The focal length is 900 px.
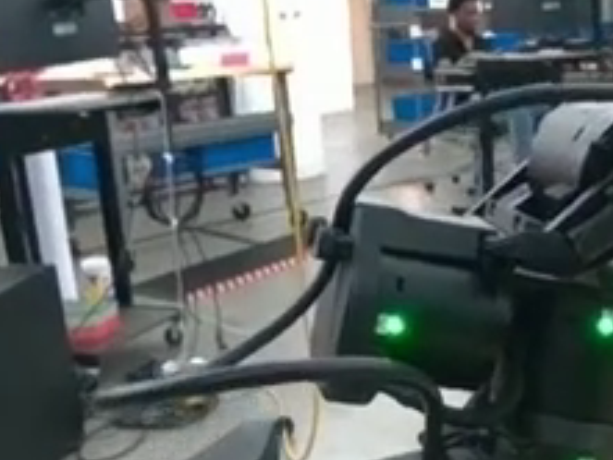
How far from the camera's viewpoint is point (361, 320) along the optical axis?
0.317 meters

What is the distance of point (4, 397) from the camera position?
8.113 ft

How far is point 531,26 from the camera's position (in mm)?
4288

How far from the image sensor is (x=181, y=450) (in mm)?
2691

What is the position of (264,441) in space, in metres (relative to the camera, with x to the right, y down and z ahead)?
(-0.004, 0.023, 0.096)

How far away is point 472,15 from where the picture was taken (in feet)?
17.330

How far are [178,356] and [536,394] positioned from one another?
10.412ft

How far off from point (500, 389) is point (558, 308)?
37 millimetres

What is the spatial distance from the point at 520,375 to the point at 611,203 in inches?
2.78

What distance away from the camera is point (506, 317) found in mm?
322

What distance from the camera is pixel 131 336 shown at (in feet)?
12.006

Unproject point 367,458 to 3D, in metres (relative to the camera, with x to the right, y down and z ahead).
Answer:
(0.175, 0.645, 2.488)

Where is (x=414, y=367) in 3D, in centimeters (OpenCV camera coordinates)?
(3.9, 4.9, 31.3)

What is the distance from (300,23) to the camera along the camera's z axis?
5.826 metres

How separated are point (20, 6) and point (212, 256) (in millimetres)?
1791

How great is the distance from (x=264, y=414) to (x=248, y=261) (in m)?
1.665

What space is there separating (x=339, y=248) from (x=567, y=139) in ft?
0.316

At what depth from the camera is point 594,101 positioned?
1.184 ft
